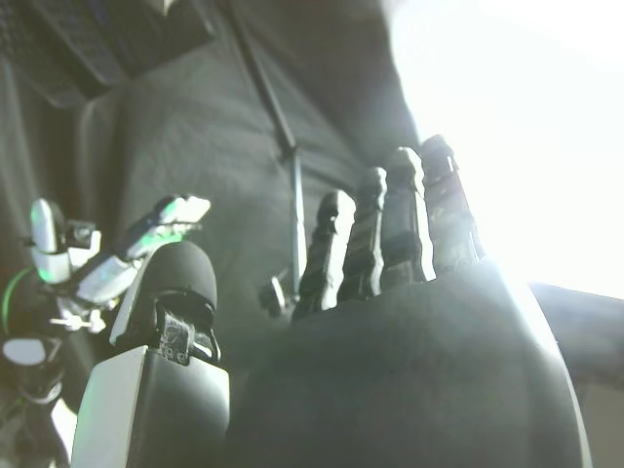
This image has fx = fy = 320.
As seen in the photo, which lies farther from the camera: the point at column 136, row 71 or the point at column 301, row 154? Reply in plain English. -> The point at column 301, row 154 is the farther one.
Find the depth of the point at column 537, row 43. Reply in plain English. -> The camera is 0.60 meters from the point at column 537, row 43.
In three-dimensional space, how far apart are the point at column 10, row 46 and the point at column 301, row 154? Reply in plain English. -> Straight line: 0.61 meters.
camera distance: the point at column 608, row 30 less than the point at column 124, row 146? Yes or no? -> yes
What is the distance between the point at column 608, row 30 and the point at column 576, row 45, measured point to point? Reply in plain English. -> approx 0.05 meters
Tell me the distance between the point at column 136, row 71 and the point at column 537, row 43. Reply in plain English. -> Roughly 0.72 meters in a straight line.
